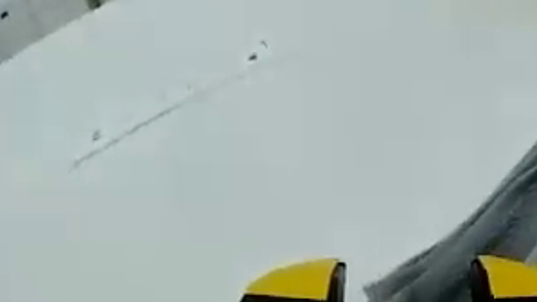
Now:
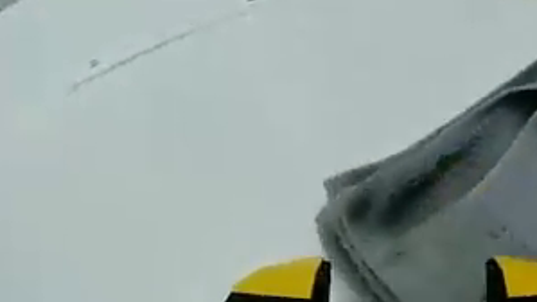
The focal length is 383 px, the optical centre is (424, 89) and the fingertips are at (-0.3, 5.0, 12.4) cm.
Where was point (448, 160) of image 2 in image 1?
[487, 247]
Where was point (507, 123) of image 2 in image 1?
out of view
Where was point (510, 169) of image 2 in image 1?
out of view
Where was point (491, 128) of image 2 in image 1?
[527, 207]
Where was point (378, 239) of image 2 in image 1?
out of view
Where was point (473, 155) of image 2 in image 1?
[510, 237]
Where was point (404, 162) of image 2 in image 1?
[446, 258]
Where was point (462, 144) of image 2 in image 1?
[500, 228]
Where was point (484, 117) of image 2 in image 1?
[518, 196]
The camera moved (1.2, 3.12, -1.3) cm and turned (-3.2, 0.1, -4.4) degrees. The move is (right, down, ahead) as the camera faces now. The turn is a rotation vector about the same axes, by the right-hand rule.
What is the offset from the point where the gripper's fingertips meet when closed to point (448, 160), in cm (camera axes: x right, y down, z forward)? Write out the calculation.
Match in image 1: (487, 247)
Lens distortion: too large to triangulate
Depth ≈ 18.5 cm
Right of the camera = (x − centre x) × depth / focal length = (448 − 424) × 18.5 / 383 = 1.2 cm
Down from the camera = (y − centre y) × depth / focal length = (160 − 89) × 18.5 / 383 = 3.4 cm
From the fingertips = (right, down, depth) − fingertips = (1.2, 3.4, 18.5) − (-0.3, 5.0, 12.4) = (1.5, -1.6, 6.1) cm
Is that point where the fingertips would close? no
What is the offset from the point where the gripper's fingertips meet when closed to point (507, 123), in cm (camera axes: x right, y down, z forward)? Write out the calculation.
Match in image 1: out of view, so can't triangulate
Depth ≈ 20.4 cm
Right of the camera = (x − centre x) × depth / focal length = (507 − 424) × 20.4 / 383 = 4.4 cm
Down from the camera = (y − centre y) × depth / focal length = (123 − 89) × 20.4 / 383 = 1.8 cm
From the fingertips = (right, down, depth) − fingertips = (4.4, 1.8, 20.4) − (-0.3, 5.0, 12.4) = (4.7, -3.2, 8.0) cm
Is that point where the fingertips would close? no
